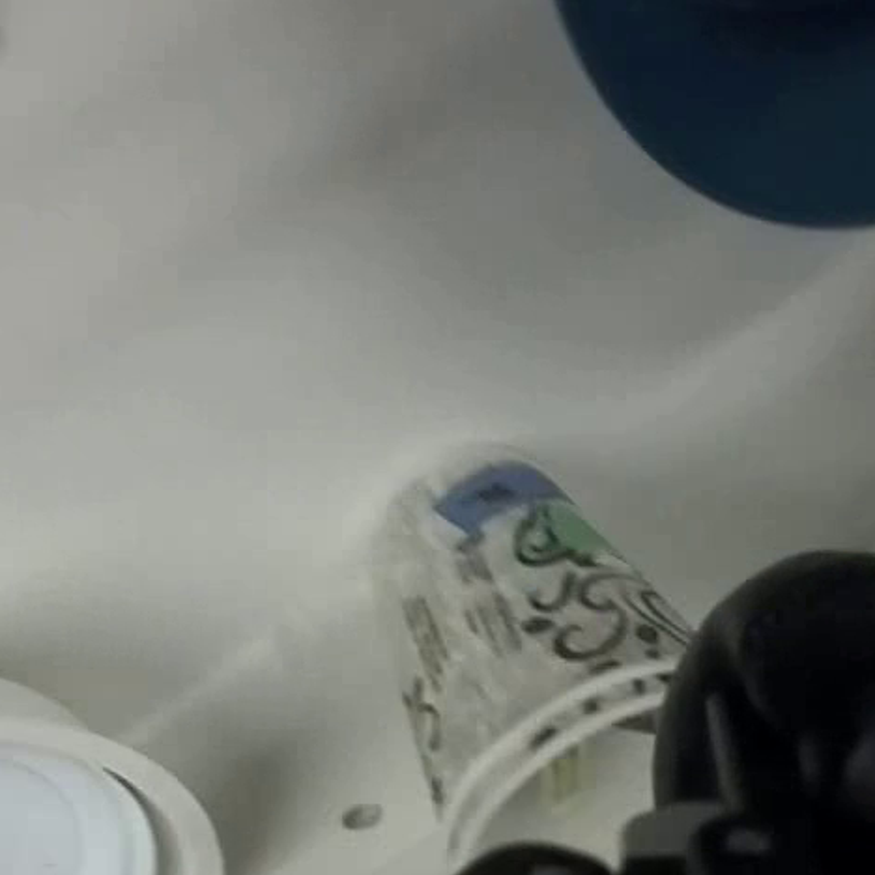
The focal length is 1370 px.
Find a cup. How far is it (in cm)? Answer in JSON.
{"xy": [533, 625], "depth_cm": 32.6}
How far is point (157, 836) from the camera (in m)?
0.375
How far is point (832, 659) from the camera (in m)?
0.154
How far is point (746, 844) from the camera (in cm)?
12.5
